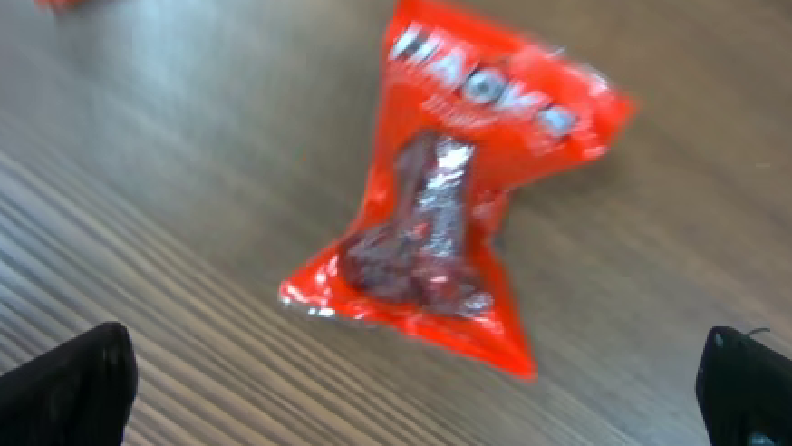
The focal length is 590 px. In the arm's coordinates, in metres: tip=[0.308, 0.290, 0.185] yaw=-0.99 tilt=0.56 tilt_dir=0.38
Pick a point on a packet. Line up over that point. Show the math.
Packet: pixel (501, 113)
Spot straight below the gripper: (372, 265)
Error right in the image ≈ 0.053 m
Error up in the image ≈ 0.064 m
Image right, in the arm's axes = (cos(yaw), sin(yaw)) = (cos(-0.99), sin(-0.99)) = (0.549, -0.836)
Image up, in the arm's axes = (-sin(yaw), cos(yaw)) = (0.836, 0.549)
Move = error right × image right + error up × image up = 0.053 × (0.549, -0.836) + 0.064 × (0.836, 0.549) = (0.083, -0.009) m
Goal = tip + move = (0.308, 0.290) + (0.083, -0.009) = (0.391, 0.281) m
Distance to move = √(0.083² + (-0.009)²) = 0.083 m
Lined up before moving (within 0.02 m)? 0.083 ≥ 0.02, so no
